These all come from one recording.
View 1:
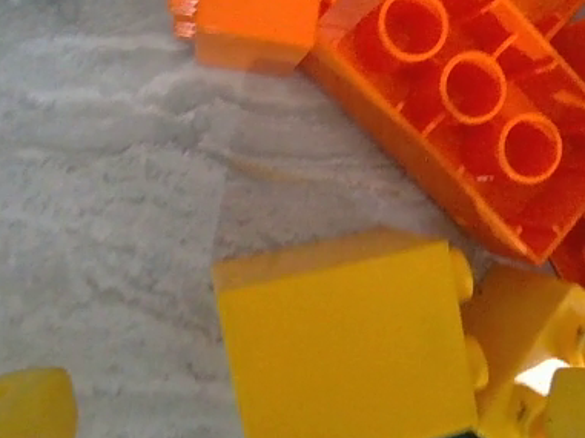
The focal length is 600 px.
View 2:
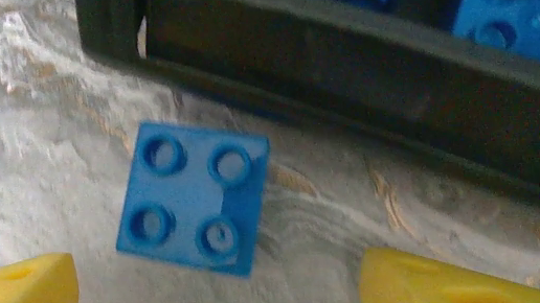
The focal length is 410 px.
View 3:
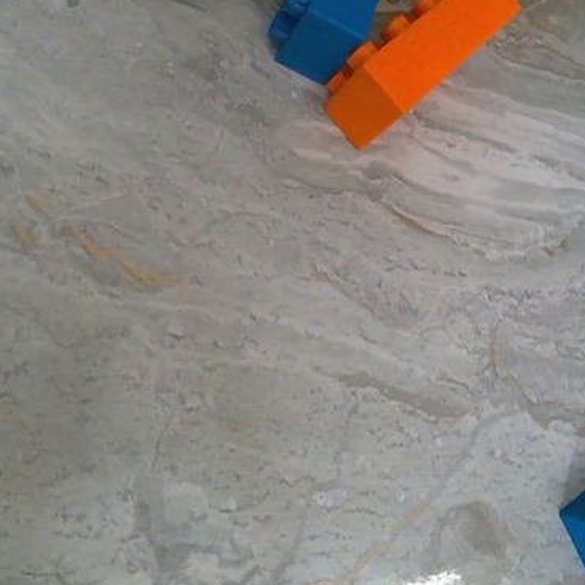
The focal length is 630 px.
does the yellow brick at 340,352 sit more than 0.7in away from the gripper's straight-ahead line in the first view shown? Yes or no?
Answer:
no
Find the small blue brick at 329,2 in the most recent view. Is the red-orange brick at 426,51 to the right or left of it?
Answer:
right
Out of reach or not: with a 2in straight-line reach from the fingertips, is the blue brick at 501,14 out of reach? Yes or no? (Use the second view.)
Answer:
yes
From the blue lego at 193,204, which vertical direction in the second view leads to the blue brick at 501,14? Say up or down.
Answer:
up
